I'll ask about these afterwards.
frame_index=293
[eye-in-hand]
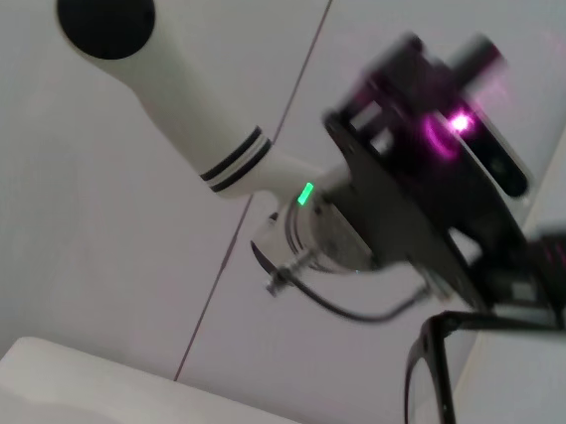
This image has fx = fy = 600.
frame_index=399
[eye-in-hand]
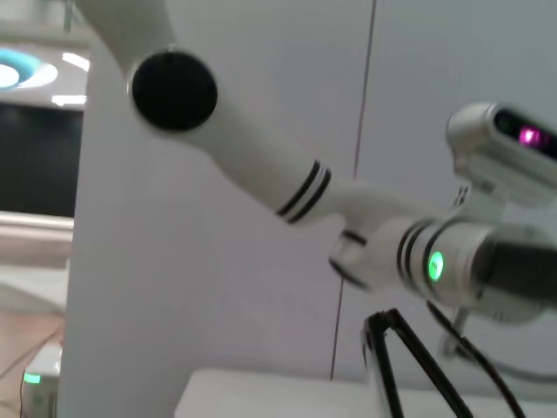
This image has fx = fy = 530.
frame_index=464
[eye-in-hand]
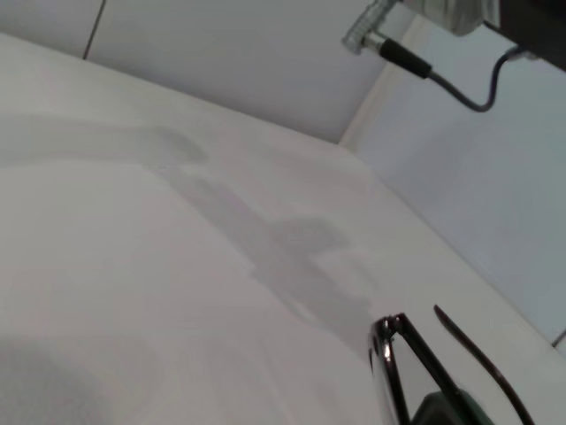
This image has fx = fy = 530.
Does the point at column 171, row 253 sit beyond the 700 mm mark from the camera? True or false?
false
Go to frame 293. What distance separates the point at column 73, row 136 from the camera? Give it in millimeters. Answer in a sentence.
The camera sees the point at column 73, row 136 at a depth of 673 mm.
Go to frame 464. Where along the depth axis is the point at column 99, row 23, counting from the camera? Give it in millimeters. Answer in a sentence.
The range from the camera to the point at column 99, row 23 is 518 mm.
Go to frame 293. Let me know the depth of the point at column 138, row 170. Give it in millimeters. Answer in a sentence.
The range from the camera to the point at column 138, row 170 is 693 mm.
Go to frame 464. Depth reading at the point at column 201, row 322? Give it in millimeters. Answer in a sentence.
The depth of the point at column 201, row 322 is 306 mm.
